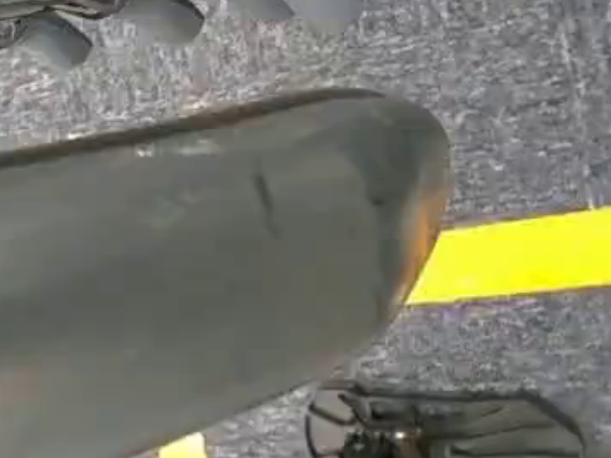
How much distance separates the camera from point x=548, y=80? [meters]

Approx. 0.57 meters.

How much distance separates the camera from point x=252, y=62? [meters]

Approx. 0.65 meters.

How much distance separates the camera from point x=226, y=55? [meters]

Approx. 0.66 meters.

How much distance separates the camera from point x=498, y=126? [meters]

Approx. 0.59 meters.

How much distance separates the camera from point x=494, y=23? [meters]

Approx. 0.58 meters.

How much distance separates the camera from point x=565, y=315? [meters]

Approx. 0.60 meters.

